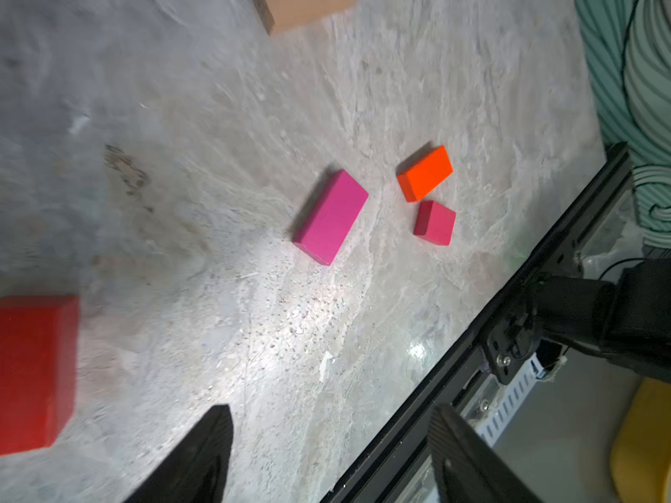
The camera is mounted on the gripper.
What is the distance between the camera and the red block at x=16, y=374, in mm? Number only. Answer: 114
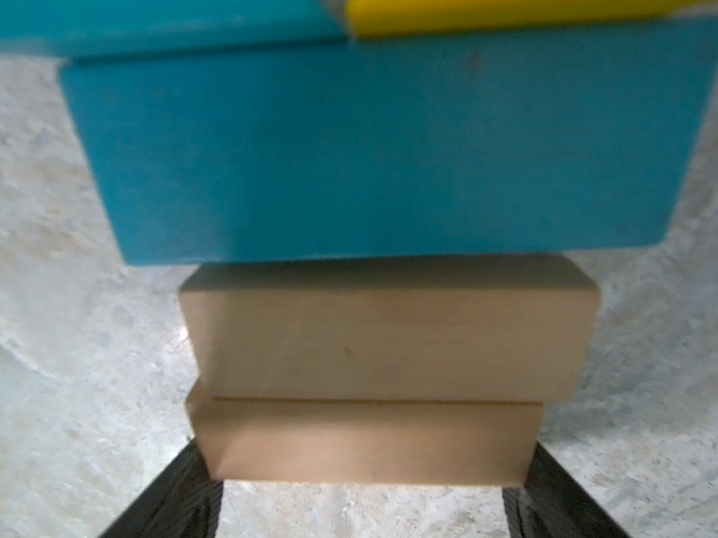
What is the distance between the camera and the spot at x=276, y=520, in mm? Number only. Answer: 110
